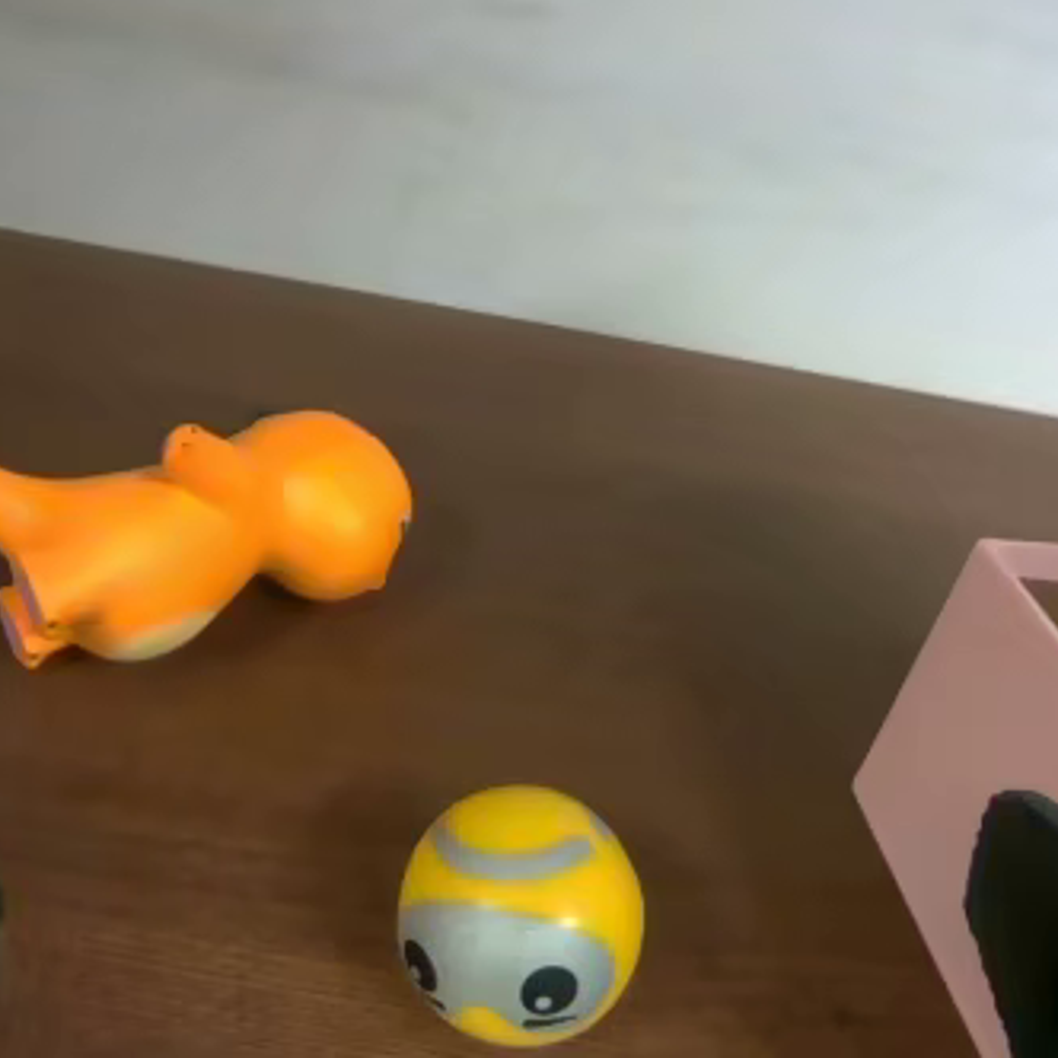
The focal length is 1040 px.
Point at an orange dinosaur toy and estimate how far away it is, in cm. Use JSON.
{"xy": [186, 533], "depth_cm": 31.7}
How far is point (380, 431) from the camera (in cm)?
49.0
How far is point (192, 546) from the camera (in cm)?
31.7
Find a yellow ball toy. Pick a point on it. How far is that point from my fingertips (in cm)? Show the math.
Where the fingertips would meet: at (482, 853), depth ≈ 9.5 cm
Yellow ball toy: at (521, 916), depth ≈ 22.5 cm
Forward = object depth - fingertip depth = 22.5 - 9.5 = 13.0 cm
Right of the fingertips ≈ 0.7 cm
Down from the fingertips ≈ 6.0 cm
Total distance = √(forward² + right² + down²) = √(13.0² + 0.7² + 6.0²) = 14.3 cm
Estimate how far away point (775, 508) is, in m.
0.49
